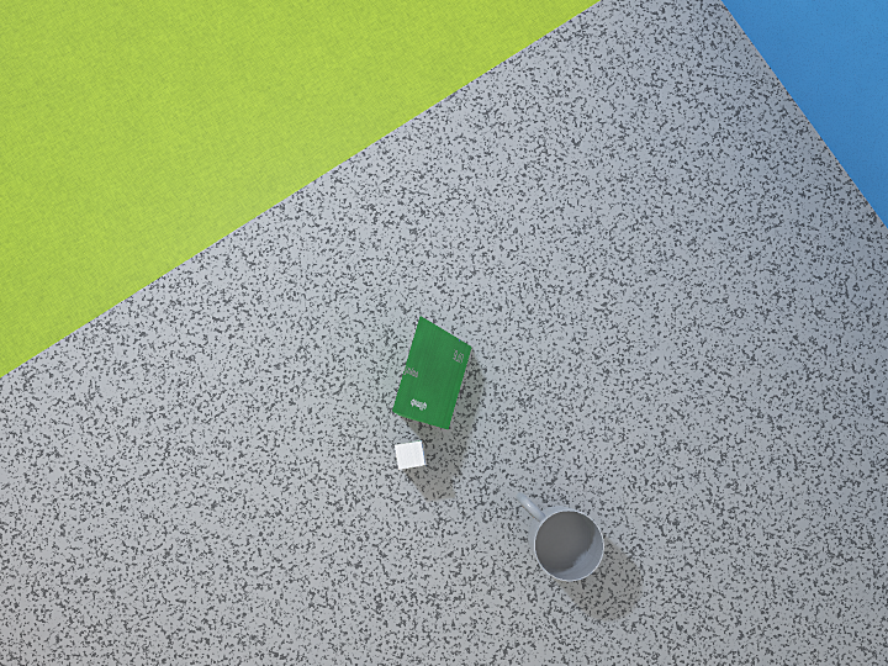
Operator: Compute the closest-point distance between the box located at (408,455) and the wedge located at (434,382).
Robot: Around 1.9 cm
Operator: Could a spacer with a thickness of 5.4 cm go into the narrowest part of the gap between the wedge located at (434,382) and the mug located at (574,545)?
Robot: Yep
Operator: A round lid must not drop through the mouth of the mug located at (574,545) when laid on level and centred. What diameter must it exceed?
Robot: Around 6.8 cm
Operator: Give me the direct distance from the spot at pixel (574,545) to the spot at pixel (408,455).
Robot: Around 21.0 cm
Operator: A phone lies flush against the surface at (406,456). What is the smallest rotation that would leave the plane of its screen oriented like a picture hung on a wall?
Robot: Around 90°
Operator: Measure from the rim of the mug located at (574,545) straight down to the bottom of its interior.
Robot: Around 7.2 cm
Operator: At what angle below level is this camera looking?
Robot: Around 83°
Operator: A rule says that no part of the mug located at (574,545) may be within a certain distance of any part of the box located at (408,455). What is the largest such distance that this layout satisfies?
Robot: Around 9.9 cm
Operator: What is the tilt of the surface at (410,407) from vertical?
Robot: Around 22°
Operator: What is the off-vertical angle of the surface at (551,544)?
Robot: Around 90°
